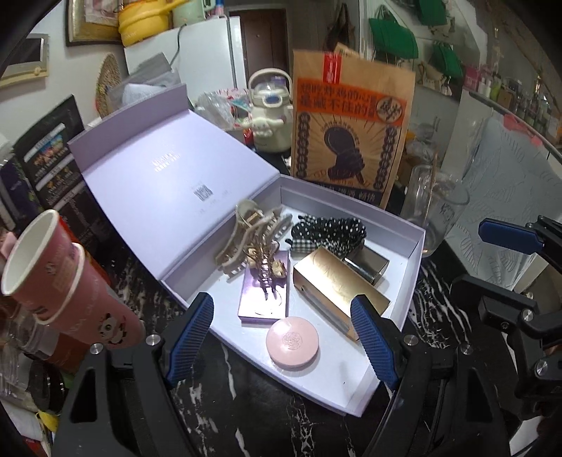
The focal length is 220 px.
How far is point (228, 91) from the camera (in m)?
0.706
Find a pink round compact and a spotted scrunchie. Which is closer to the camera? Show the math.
Pink round compact: pixel (292, 342), depth ≈ 18.3 cm
Spotted scrunchie: pixel (334, 231), depth ≈ 25.3 cm
Comparison: 18.3 < 25.3
Closer to the camera: pink round compact
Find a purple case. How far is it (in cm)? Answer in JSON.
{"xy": [263, 302], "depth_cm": 22.1}
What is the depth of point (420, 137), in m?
1.537
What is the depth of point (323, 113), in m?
0.234
